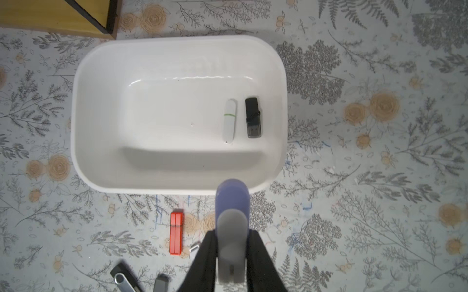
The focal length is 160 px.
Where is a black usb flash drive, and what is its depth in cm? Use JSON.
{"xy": [254, 129], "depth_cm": 23.3}
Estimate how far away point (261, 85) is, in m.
0.239
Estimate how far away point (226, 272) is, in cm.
9.0
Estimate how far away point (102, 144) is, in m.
0.222
